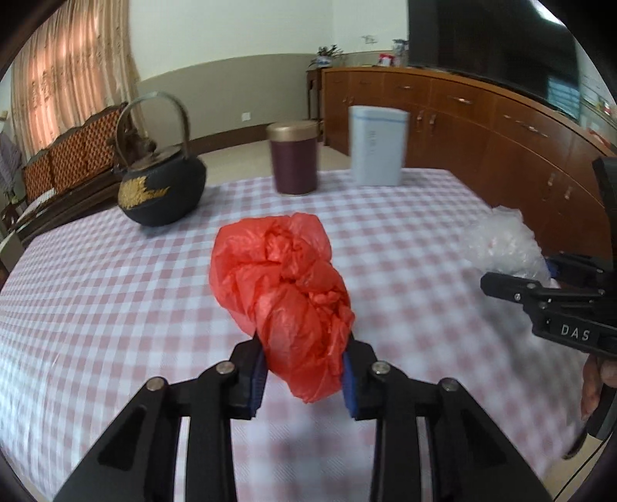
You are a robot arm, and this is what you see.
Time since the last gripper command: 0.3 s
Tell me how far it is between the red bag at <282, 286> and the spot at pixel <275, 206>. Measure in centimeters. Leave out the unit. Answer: 23.7
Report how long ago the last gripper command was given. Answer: 0.3 s ago
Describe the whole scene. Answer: A robot-style gripper reaches over a cloth-covered table in a room, holding a crumpled plastic item, while a second gripper at the right holds another one. A dark kettle and two canisters stand towards the far side of the table. Behind them are a curved wooden cabinet, a large dark screen, a seat and a curtain.
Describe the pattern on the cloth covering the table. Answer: The cloth has a checked pattern of pale and purplish squares.
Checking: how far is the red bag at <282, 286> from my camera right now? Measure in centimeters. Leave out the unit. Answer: 10.0
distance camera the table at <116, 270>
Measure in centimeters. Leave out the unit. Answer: 23.8
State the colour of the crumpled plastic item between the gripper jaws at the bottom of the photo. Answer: It is a translucent red.
